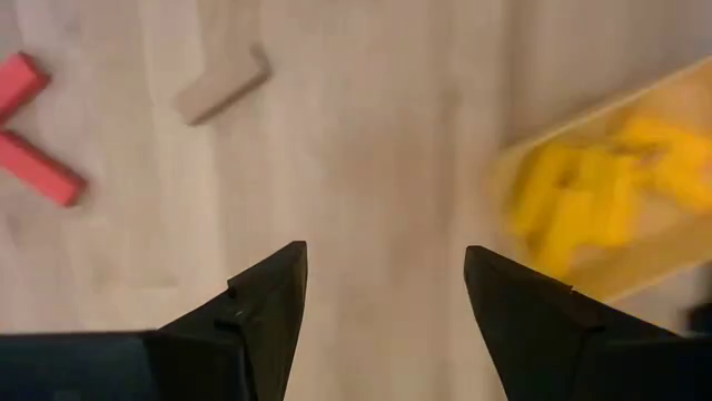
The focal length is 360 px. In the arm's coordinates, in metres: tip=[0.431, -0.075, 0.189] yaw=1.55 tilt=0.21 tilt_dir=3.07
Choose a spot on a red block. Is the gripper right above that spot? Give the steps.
Red block: pixel (30, 165)
Going straight down, the gripper lands at: (369, 194)
Offset right in the image ≈ -0.270 m
Offset up in the image ≈ 0.025 m
Image right, in the arm's axes = (cos(yaw), sin(yaw)) = (cos(1.55), sin(1.55)) = (0.021, 1.000)
Image up, in the arm's axes = (-sin(yaw), cos(yaw)) = (-1.000, 0.021)
Move = offset right × image right + offset up × image up = -0.270 × (0.021, 1.000) + 0.025 × (-1.000, 0.021) = (-0.031, -0.269) m
Goal = tip + move = (0.431, -0.075) + (-0.031, -0.269) = (0.400, -0.344) m
Distance to move = √((-0.031)² + (-0.269)²) = 0.271 m
Lined up (within 0.02 m)? 0.271 ≥ 0.02, so no
